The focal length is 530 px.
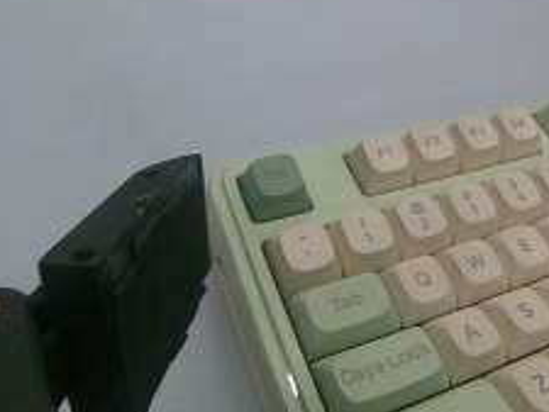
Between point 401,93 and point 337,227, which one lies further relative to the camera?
point 401,93

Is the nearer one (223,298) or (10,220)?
(223,298)

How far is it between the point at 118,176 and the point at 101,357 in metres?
0.154

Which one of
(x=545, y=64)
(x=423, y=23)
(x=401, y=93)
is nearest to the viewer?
(x=401, y=93)

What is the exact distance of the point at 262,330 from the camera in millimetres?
143

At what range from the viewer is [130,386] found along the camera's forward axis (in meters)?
0.071

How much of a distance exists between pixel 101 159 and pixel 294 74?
0.102 m

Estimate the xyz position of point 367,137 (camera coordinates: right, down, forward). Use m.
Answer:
(0.033, -0.024, 0.181)

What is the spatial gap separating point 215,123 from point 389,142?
0.092 metres

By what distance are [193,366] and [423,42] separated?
222 mm

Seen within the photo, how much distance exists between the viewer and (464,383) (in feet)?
0.430

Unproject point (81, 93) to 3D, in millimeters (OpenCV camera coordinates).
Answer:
(-85, -51, 250)

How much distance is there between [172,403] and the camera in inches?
6.16

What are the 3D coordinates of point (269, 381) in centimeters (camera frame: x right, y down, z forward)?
(-0.1, 4.6, 14.2)

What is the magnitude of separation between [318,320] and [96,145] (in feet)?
0.439

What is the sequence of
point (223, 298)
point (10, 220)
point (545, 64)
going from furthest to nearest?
1. point (545, 64)
2. point (10, 220)
3. point (223, 298)

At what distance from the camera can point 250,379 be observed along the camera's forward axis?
16.1 cm

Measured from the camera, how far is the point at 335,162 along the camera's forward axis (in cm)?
18.0

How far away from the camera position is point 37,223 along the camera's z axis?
19.9 cm

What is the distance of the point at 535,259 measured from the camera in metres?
0.152

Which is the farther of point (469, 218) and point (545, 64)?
point (545, 64)

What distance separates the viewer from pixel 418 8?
32.2 centimetres

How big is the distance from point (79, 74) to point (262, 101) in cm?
8.6
